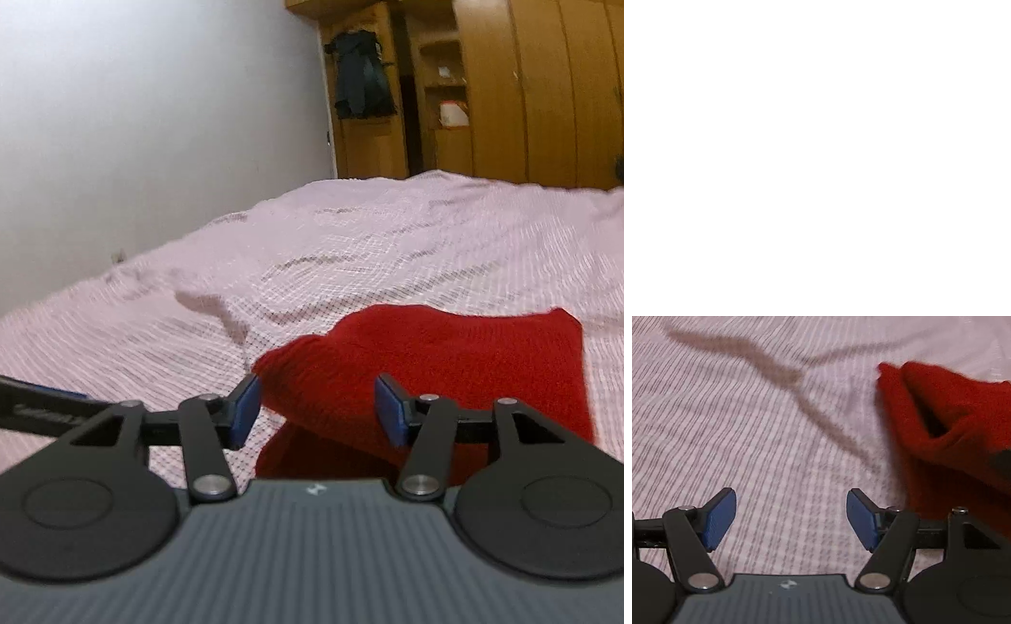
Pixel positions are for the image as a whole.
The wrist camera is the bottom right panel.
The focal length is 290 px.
closer to viewer the point at (915,383) vs the point at (859,343): the point at (915,383)
farthest of the point at (807,337) and the bed at pixel (674,376): the point at (807,337)
depth at the point at (694,492): 22.7 cm
depth excess of the point at (756,331) over the point at (853,558): 16.6 cm
the point at (678,340) distance to camera: 33.9 cm
